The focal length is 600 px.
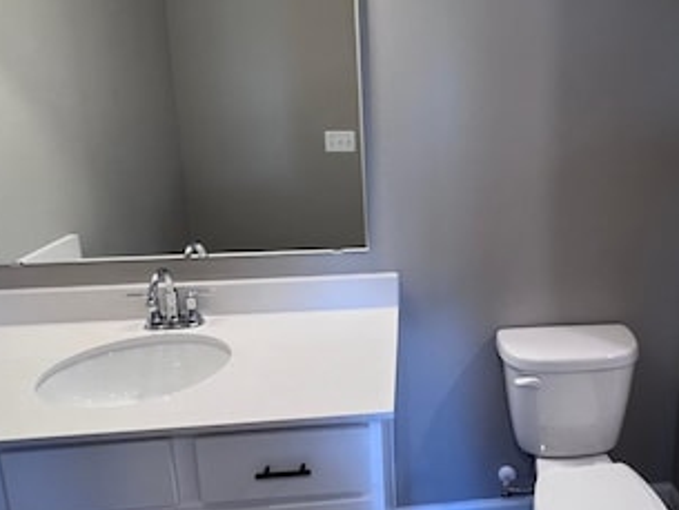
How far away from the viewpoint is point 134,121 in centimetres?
173

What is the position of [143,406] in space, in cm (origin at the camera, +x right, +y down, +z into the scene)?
(-38, 30, 144)

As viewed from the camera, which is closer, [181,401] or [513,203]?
[181,401]

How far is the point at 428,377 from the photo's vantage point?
1907mm

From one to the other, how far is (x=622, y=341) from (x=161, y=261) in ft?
4.37

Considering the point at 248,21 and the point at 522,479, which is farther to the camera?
the point at 522,479

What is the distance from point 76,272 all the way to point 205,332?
1.35ft

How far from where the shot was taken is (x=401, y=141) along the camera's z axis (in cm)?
167

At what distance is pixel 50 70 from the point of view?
5.62ft

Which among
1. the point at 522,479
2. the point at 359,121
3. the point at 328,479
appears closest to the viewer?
the point at 328,479

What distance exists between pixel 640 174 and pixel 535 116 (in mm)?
370

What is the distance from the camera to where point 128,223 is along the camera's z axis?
182cm

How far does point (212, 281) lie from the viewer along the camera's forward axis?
184cm

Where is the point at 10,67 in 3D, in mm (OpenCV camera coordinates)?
(-809, -495, 1722)

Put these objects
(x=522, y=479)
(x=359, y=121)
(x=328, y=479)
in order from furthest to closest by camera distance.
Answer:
(x=522, y=479) > (x=359, y=121) > (x=328, y=479)

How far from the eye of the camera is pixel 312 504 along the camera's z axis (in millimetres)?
1428

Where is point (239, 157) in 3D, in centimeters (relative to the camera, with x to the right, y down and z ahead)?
(-26, -28, 173)

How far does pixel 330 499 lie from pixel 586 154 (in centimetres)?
111

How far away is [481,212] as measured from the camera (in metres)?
1.72

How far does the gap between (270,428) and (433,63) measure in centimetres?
99

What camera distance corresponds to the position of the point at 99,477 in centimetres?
145

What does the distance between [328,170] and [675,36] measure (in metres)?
1.07
